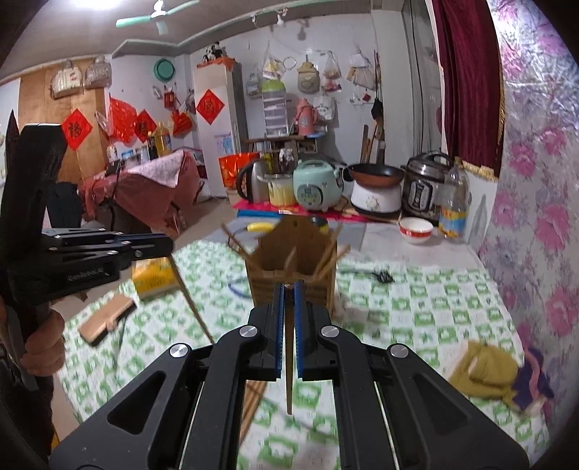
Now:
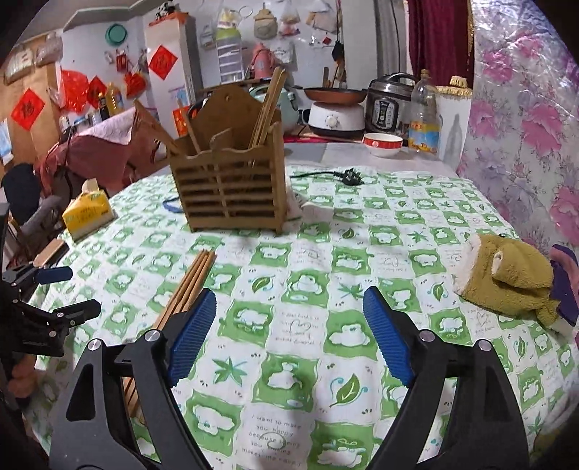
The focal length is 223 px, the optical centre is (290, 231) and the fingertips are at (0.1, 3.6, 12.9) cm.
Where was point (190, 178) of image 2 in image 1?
[263, 287]
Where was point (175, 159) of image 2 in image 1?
[253, 273]
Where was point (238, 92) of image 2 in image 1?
[305, 222]
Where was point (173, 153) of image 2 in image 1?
[250, 268]
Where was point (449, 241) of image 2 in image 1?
[450, 340]
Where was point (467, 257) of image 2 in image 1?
[457, 355]
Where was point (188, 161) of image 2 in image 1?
[265, 278]
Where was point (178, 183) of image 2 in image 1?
[252, 286]
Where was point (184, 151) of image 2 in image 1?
[259, 265]
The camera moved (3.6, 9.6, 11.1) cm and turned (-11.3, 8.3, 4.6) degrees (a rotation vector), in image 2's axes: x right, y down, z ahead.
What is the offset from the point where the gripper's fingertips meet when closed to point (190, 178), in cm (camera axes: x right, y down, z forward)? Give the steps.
Same point in image 1: (263, 287)
Lens distortion: too large to triangulate
Depth by eye ≈ 26.8 cm
Right of the camera ≈ -13.2 cm
Down from the camera ≈ -7.0 cm
From the fingertips = (right, down, depth) - fingertips = (-13.2, -7.0, 26.8) - (0.1, 3.6, 12.9) = (-13.3, -10.6, 13.9) cm
Between the fingers? no
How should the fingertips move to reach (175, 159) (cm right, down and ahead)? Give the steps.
Same point in image 1: (253, 273)
Lens distortion: too large to triangulate
Depth by eye ≈ 25.1 cm
Right of the camera ≈ -14.8 cm
Down from the camera ≈ -9.3 cm
From the fingertips = (right, down, depth) - fingertips = (-14.8, -9.3, 25.1) - (0.1, 3.6, 12.9) = (-14.9, -12.9, 12.2) cm
Between the fingers? no
